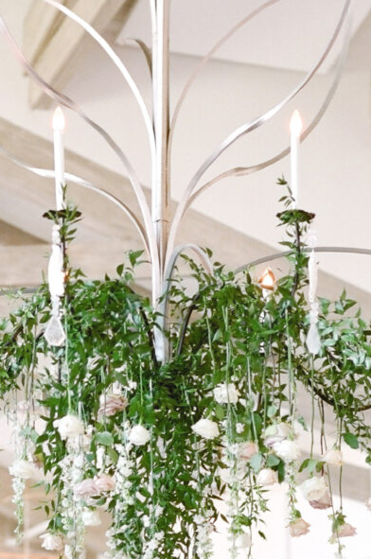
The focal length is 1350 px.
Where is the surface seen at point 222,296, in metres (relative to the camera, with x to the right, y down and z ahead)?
(0.06, 0.03, 2.14)

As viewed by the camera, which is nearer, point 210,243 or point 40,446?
point 40,446

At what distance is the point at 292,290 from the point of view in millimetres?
2126

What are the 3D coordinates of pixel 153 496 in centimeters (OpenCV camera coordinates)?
(-5, 34, 211)

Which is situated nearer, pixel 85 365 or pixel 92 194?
pixel 85 365

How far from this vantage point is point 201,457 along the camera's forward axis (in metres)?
2.24

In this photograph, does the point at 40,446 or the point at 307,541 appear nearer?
the point at 40,446

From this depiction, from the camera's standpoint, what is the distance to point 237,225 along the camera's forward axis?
15.7ft

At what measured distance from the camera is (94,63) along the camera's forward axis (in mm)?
4848

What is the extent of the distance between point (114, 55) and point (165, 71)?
0.31 feet

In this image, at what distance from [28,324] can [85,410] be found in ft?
0.58

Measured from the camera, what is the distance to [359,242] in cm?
480

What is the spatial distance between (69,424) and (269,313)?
1.20 feet

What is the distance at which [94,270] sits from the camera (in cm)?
473

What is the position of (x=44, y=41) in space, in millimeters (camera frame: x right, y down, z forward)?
(-496, -834, 4774)

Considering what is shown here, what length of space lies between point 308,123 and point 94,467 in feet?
9.48

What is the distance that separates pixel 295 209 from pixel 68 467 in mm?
552

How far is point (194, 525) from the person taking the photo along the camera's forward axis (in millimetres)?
2216

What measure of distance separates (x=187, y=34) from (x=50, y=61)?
0.48 metres

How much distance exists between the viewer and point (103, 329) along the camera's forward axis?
2149 millimetres

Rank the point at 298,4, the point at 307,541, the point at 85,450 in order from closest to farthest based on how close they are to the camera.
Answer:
the point at 85,450, the point at 298,4, the point at 307,541

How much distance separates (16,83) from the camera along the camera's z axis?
4.78 m

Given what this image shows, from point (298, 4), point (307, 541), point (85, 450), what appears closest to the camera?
point (85, 450)
